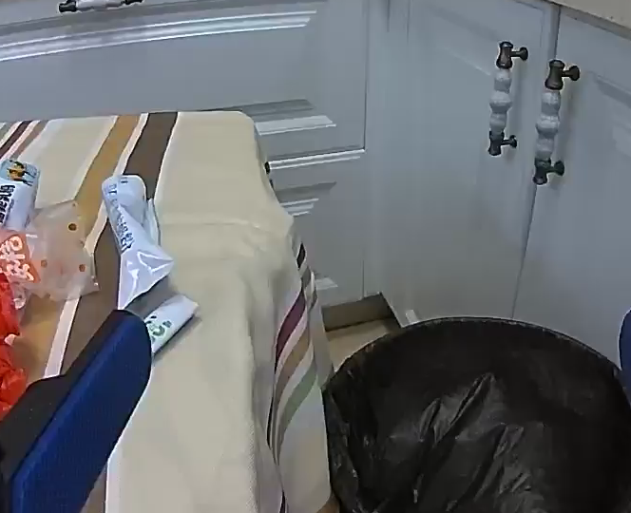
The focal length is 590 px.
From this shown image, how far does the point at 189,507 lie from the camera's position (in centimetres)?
20.4

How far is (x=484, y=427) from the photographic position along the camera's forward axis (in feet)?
1.718

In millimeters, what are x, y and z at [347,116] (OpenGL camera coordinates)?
(49, 220, -901)

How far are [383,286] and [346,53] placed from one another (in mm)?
460

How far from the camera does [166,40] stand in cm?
75.7

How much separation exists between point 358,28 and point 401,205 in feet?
0.940

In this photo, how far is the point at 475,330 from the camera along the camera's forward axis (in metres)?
0.543

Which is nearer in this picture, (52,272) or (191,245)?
(52,272)

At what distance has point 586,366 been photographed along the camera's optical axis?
1.611 ft

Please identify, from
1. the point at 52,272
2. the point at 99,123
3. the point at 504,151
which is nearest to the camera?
the point at 52,272

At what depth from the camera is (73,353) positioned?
271 millimetres

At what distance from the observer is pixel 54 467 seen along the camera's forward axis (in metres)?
0.077

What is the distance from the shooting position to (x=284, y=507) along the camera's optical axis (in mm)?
286

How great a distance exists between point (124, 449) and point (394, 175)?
2.481 ft

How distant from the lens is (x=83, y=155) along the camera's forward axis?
1.526ft

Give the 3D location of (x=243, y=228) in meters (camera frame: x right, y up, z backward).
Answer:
(-0.045, 0.017, -0.366)

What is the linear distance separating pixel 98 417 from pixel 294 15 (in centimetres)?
78.3

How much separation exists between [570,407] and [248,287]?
1.148ft

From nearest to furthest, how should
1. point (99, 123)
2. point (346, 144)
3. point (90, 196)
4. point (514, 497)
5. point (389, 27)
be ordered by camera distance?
point (90, 196) < point (514, 497) < point (99, 123) < point (389, 27) < point (346, 144)

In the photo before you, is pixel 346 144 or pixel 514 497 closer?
pixel 514 497

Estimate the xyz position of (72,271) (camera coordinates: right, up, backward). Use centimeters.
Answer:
(-13.2, -1.2, -29.9)

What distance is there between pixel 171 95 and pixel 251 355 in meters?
0.620

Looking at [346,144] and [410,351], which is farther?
[346,144]
